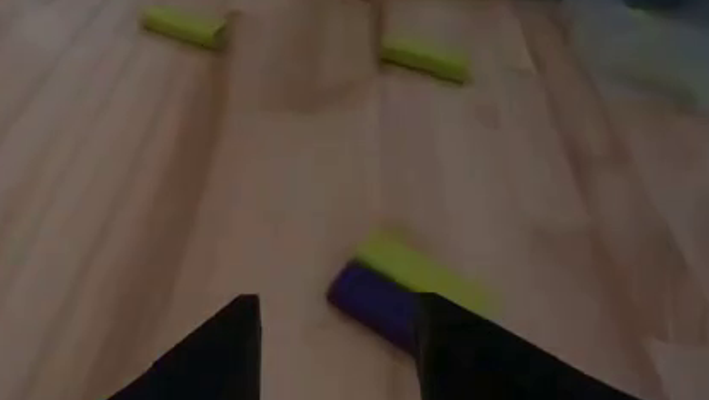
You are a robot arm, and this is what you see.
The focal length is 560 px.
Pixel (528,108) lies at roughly 46.0 centimeters from the camera.
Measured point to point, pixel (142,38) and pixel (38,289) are 26.4 centimeters apart.
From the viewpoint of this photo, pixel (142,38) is 45.6 centimeters away.
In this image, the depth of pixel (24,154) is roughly 33.7 centimeters.
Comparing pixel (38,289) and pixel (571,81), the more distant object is pixel (571,81).
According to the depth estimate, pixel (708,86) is 48.6 centimeters from the camera.
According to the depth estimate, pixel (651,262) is 35.4 centimeters from the camera.
